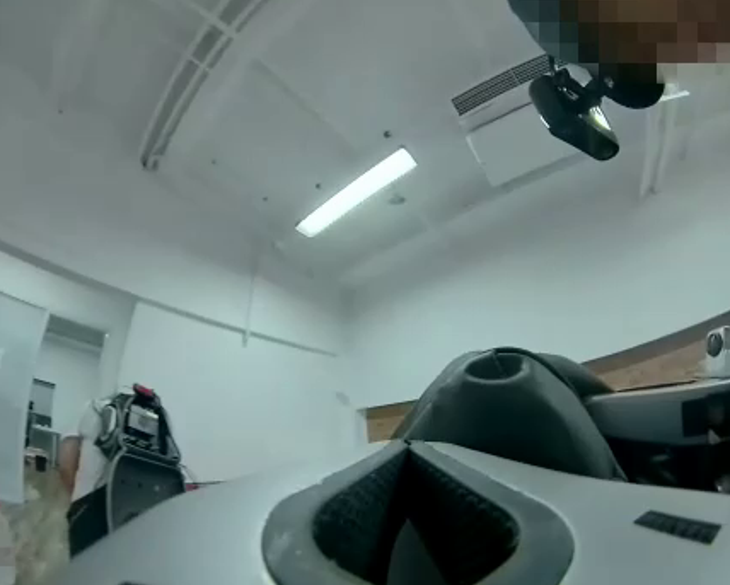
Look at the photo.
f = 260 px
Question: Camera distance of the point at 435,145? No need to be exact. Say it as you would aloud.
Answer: two hundred sixteen centimetres

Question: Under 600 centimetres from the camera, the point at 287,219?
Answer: yes

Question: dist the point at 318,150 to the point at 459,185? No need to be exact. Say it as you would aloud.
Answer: one hundred forty-three centimetres

